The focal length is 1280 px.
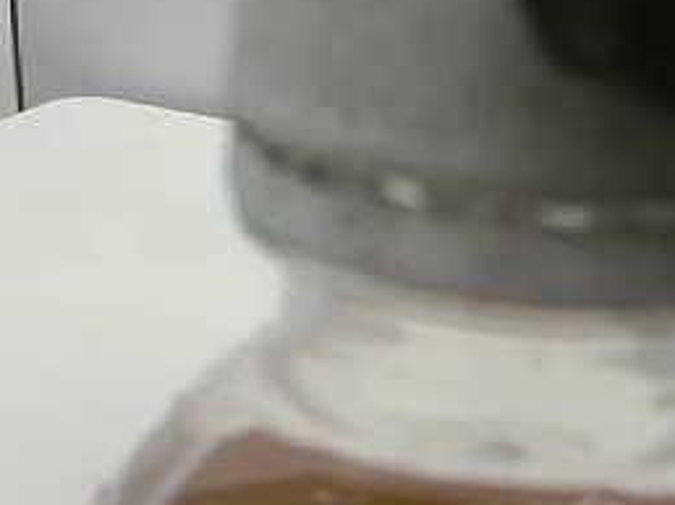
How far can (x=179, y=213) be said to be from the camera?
1.791ft

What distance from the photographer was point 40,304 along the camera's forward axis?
1.515ft

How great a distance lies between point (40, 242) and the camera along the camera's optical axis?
51.4 centimetres

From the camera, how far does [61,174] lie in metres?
0.584

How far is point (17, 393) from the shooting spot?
404mm

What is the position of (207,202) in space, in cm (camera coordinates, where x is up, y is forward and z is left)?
(2.1, 56.0, 5.5)

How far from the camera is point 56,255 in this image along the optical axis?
50.2 cm

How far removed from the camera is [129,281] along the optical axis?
0.483 metres

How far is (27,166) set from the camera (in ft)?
1.933

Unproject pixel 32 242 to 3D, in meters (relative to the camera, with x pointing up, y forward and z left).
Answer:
(0.003, 0.514, 0.119)

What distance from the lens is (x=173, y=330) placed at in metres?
0.449
